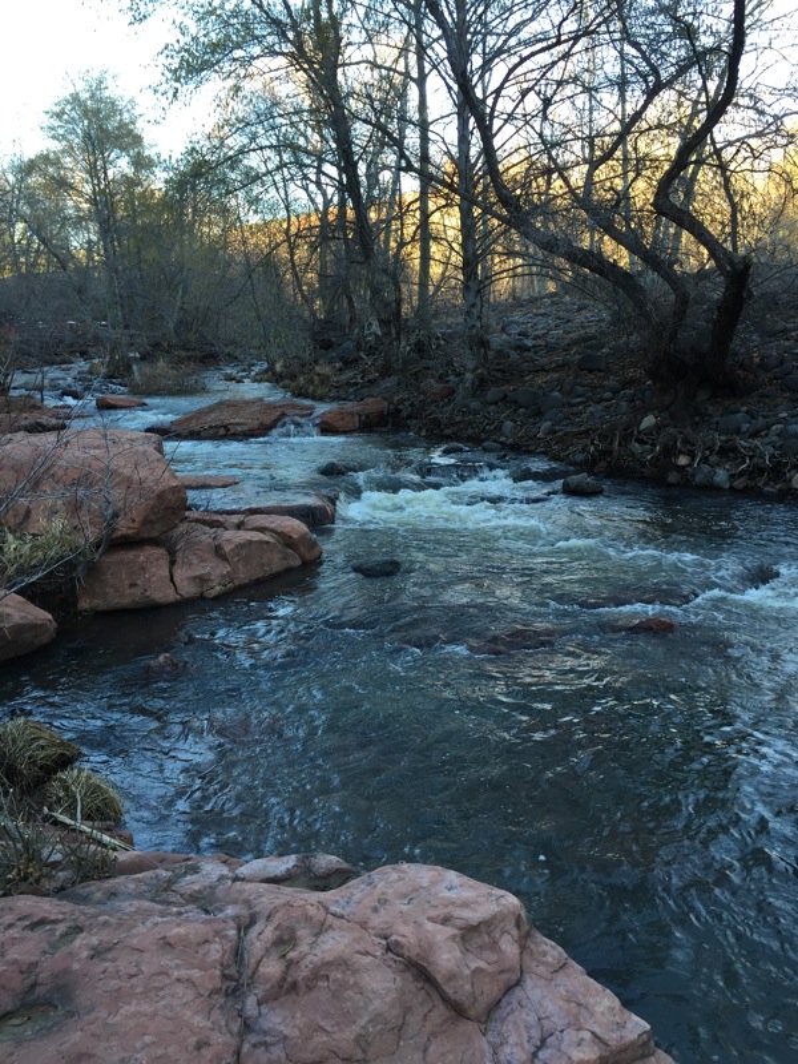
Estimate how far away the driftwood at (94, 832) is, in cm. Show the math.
Edge pixels: (43, 812), (130, 851)
Physical span ≈ 35.2 cm
Apparent span = sqrt((130 - 43)^2 + (851 - 812)^2) = 95 px
Focal length ≈ 770 px
Distance = focal length * physical span / apparent span = 770 * 35.2 / 95 = 285.3 cm
